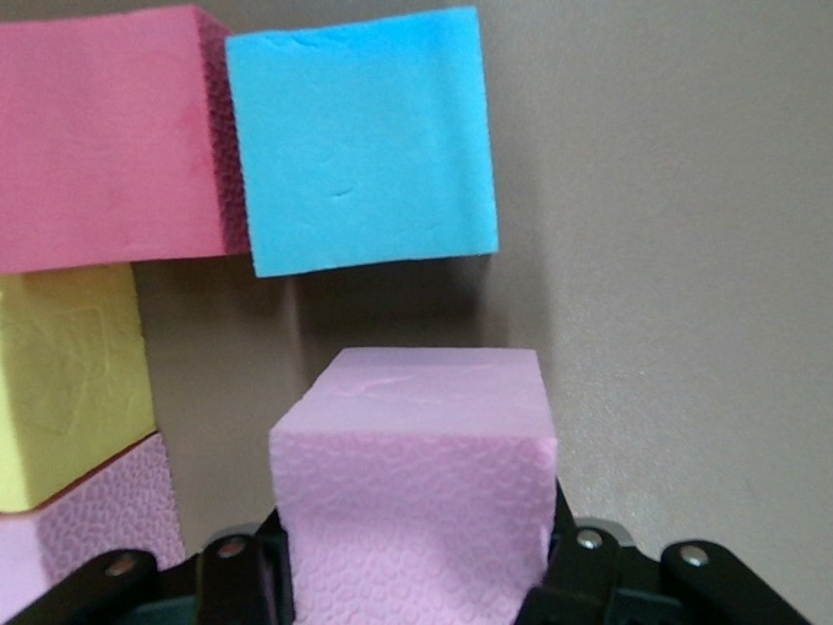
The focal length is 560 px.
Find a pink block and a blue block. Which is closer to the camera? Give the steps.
Pink block: at (417, 488), depth ≈ 11.1 cm
Blue block: at (362, 141), depth ≈ 13.3 cm
Depths: 11.1 < 13.3
Closer to the camera: pink block
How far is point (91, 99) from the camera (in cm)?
13.3
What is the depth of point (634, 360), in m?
0.20
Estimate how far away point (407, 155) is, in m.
0.13
